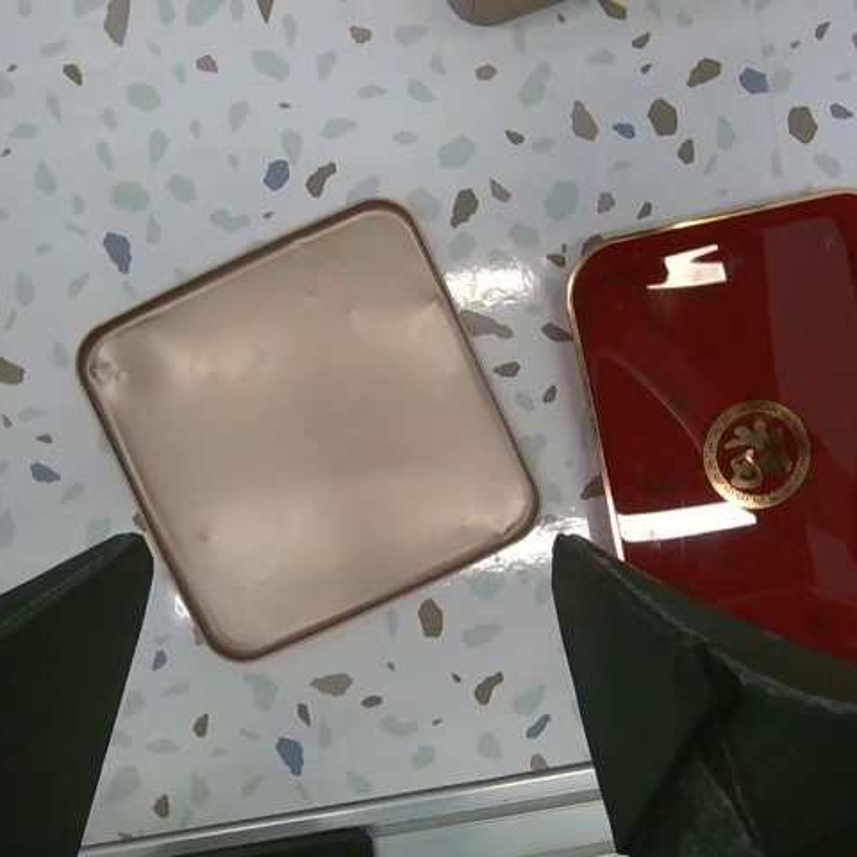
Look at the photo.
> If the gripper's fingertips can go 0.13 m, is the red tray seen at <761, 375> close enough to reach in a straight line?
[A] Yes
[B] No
B
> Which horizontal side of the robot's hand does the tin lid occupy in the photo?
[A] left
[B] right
A
